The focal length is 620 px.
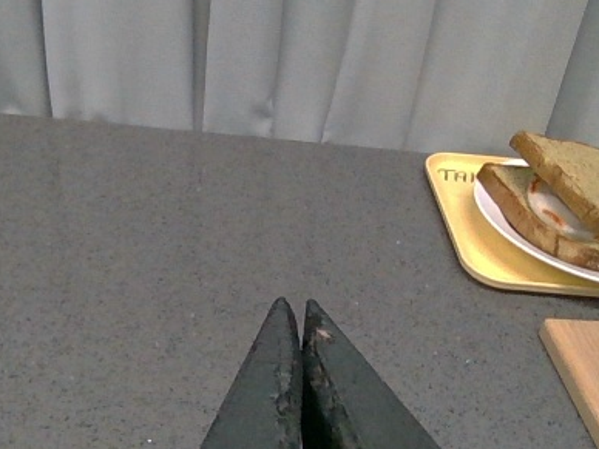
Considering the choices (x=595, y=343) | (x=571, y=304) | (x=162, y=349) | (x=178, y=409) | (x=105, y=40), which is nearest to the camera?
(x=178, y=409)

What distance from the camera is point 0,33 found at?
2.195 ft

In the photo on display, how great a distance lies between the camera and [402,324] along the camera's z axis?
0.50m

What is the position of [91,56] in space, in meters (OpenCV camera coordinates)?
(-0.238, -0.194, 0.682)

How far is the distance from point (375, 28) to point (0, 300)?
456 mm

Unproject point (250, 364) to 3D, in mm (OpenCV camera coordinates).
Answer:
(-6, 18, 80)

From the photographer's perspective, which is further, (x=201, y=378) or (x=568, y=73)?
(x=568, y=73)

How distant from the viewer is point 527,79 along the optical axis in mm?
696

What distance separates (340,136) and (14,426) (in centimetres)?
48.8

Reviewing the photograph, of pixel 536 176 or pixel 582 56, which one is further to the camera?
pixel 582 56

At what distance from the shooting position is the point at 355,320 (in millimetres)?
493

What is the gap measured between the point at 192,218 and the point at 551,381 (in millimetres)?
329

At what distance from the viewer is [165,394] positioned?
404 millimetres

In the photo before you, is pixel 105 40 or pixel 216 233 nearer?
pixel 216 233

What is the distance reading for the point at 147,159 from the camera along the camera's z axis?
67.5cm

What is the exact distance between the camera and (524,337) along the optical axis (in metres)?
0.50

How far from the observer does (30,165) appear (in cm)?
63.2

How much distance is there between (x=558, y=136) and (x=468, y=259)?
0.28 meters

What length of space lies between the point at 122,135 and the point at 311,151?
0.23 metres

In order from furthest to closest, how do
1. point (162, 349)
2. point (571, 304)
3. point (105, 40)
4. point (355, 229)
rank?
1. point (105, 40)
2. point (355, 229)
3. point (571, 304)
4. point (162, 349)

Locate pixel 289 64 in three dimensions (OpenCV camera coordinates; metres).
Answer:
(-0.012, -0.181, 0.692)

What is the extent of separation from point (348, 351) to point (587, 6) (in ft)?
2.31

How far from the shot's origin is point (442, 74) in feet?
2.28
